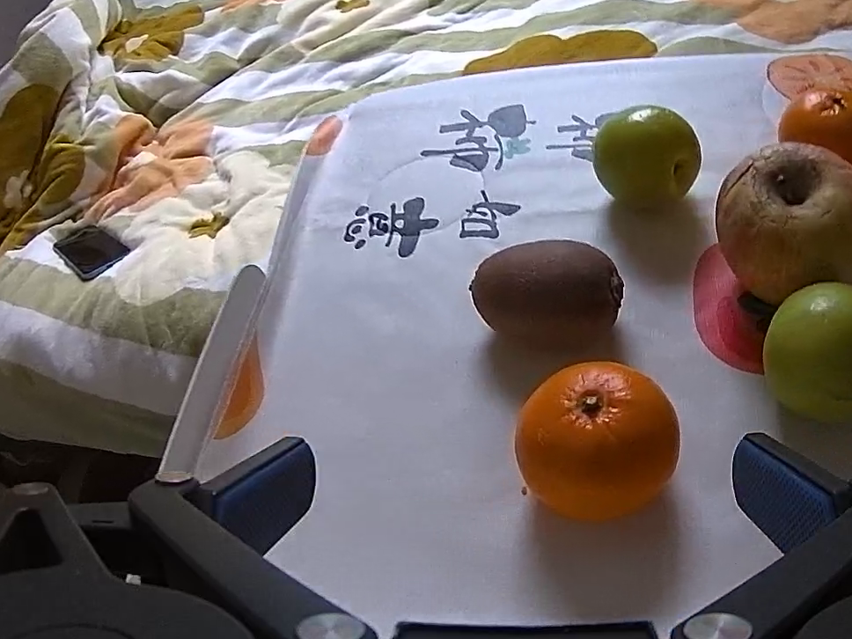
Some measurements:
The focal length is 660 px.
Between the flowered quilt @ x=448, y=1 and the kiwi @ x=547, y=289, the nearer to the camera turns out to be the kiwi.
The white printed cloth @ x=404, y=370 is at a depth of twelve inches.
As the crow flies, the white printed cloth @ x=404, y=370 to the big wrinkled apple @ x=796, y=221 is seven inches.
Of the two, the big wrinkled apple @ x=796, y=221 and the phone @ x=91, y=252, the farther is the phone.
